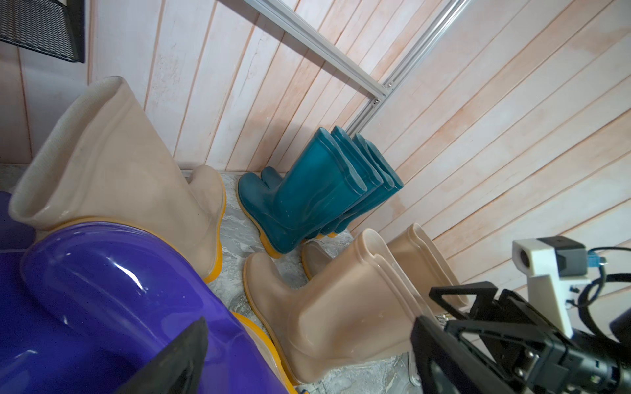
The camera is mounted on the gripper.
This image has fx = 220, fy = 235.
Looking from the camera, where would a wedge on the glossy dark-teal rubber boot at (290, 209) stop it from drifting sideways into the beige rain boot at (417, 255), left or right?
right

Putting the glossy dark-teal rubber boot at (290, 209) into the spot the beige rain boot at (417, 255) currently occupies means moving it which way in the image, left or right?
right

